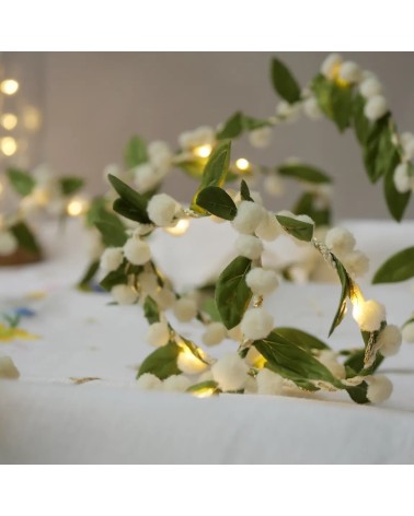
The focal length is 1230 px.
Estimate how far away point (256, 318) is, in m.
0.675
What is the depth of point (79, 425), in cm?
62.3
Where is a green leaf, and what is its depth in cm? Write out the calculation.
Position in the image: (291, 360)
Opposite edges: (254, 341), (341, 386)
Size in the image = √((341 − 254)² + (386 − 341)²) = 98 px
Physical size ≈ 5.6 cm
Depth = focal length × physical size / size in the image = 1230 × 5.6 / 98 = 70.3 cm
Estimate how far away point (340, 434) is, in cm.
62.9
